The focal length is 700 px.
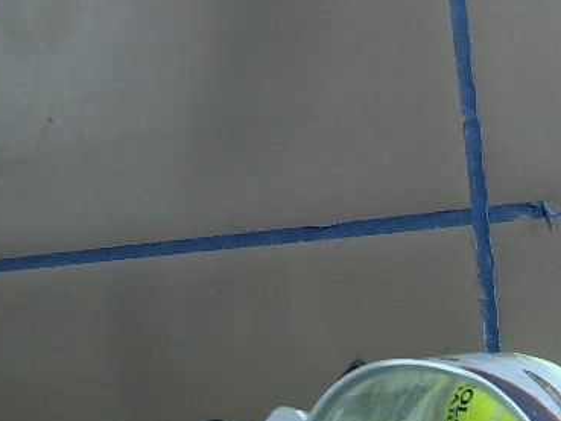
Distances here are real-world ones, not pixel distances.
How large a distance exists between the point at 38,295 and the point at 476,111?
0.342 m

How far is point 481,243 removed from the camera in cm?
39.9

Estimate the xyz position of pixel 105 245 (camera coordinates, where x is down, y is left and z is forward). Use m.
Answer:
(0.025, 0.126, 0.516)

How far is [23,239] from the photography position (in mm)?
550

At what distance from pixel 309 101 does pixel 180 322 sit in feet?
0.562

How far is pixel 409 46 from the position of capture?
17.28 inches

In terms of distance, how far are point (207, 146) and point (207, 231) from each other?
0.197ft

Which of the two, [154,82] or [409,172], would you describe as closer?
[409,172]

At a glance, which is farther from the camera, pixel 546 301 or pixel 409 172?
pixel 409 172

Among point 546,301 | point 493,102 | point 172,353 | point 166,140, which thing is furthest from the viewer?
point 166,140

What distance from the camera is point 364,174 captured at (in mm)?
438

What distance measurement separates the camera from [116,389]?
49.1 centimetres

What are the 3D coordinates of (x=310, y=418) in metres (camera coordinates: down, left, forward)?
(0.060, -0.009, 0.203)

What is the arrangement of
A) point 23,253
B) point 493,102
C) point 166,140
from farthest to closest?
point 23,253 > point 166,140 > point 493,102

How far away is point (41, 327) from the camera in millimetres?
527

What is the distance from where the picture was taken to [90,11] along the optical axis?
562 mm

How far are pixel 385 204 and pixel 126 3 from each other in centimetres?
26.9

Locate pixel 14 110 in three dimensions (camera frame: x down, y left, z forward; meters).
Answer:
(-0.081, 0.214, 0.579)

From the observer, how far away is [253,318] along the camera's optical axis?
1.491ft

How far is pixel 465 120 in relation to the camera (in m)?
0.415

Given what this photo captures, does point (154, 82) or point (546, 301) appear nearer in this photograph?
point (546, 301)

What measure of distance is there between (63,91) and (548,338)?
399mm

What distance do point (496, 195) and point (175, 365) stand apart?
235mm
